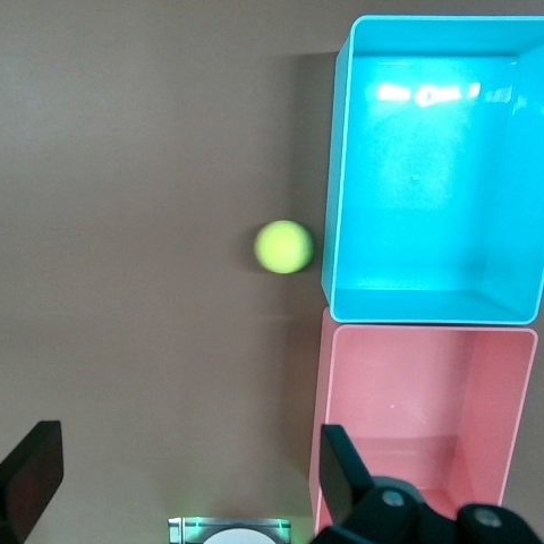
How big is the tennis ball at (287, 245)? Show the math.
Actual size ~ 7.4 cm
Edges: (255, 252), (311, 241)
Size in the image = sqrt((311 - 255)**2 + (252 - 241)**2) = 57 px
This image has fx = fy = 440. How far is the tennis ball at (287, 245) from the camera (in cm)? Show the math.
Distance = focal length * actual size / size in the image = 440 * 7.4 / 57 = 57.1 cm
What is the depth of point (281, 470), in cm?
67.8
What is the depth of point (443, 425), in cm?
65.1
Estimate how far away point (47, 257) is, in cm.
59.4
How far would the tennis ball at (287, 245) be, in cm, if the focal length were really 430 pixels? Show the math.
Distance = focal length * actual size / size in the image = 430 * 7.4 / 57 = 55.8 cm
